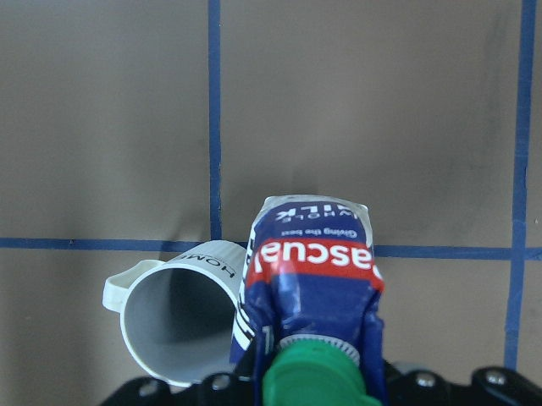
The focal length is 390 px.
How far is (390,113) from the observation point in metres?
0.311

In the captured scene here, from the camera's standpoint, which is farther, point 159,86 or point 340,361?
point 159,86

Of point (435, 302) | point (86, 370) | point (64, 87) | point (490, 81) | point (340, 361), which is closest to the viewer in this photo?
point (340, 361)

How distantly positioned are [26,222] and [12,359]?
140mm

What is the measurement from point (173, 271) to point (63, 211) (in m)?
0.128

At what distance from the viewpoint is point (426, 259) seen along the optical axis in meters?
0.317

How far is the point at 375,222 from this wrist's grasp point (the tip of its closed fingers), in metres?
0.181

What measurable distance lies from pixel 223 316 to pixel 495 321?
8.78 inches

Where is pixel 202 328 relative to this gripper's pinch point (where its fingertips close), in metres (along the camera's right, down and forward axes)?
(-0.070, 0.047, 0.169)

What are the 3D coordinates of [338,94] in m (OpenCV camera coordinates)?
(0.052, -0.087, 0.316)

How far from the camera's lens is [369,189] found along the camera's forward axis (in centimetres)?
31.9

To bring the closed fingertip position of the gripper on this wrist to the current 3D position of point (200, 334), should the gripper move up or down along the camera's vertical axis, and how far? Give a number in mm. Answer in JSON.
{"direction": "down", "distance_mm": 49}

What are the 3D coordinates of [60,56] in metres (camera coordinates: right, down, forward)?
(-0.188, -0.130, 0.348)

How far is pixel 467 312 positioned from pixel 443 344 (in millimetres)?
33

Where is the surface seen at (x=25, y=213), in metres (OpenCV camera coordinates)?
(-0.231, 0.010, 0.367)

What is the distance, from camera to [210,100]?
0.332m

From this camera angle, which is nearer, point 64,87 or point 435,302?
point 435,302

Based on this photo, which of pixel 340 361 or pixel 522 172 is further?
pixel 522 172

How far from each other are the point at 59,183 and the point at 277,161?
201mm

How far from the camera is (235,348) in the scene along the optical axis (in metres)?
0.134

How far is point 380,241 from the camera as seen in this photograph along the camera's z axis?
0.321 metres

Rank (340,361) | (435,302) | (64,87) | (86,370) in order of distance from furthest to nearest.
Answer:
(86,370)
(64,87)
(435,302)
(340,361)

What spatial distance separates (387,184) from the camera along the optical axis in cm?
31.7

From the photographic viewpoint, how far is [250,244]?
0.193 metres

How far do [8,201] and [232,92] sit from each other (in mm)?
237

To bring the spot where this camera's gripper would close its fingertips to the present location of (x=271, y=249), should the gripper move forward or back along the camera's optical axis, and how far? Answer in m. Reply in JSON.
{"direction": "back", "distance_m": 0.019}

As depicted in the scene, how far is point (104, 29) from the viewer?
34.0 centimetres
